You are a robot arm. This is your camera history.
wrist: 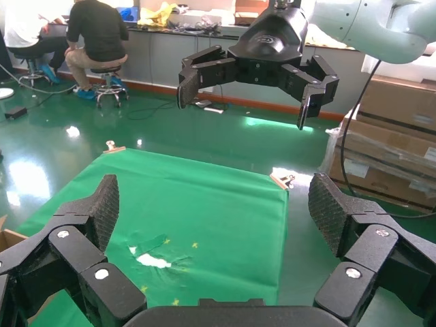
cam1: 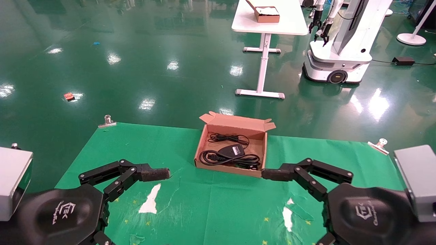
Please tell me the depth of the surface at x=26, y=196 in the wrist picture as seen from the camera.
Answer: ~6.2 ft
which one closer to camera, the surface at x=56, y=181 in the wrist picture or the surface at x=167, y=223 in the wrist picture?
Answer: The surface at x=167, y=223 in the wrist picture
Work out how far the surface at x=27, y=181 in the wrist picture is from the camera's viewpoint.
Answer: ~6.7 ft
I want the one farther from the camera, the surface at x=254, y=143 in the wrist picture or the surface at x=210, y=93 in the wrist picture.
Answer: The surface at x=210, y=93 in the wrist picture
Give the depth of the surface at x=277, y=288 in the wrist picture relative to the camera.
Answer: ~1.9 ft
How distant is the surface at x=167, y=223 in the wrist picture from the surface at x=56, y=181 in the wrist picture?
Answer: ~5.7 ft
